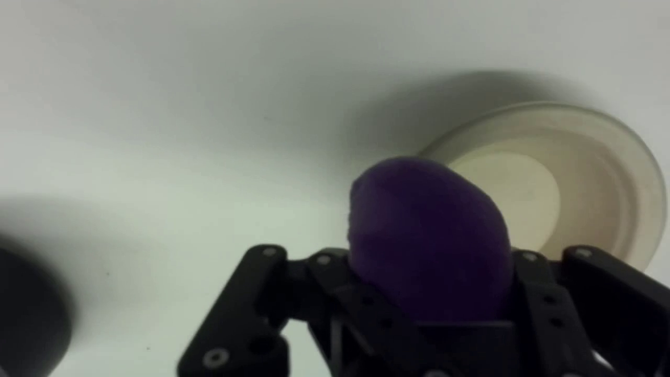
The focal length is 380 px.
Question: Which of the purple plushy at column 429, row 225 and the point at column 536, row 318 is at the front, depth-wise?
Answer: the point at column 536, row 318

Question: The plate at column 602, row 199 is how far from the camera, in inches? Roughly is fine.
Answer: 8 in

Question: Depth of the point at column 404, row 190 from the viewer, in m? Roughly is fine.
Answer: 0.13 m

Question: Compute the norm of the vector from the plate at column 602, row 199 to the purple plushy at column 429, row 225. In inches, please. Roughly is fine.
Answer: 6 in

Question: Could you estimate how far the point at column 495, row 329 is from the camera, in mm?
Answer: 95 mm

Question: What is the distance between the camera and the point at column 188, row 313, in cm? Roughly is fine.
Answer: 27 cm

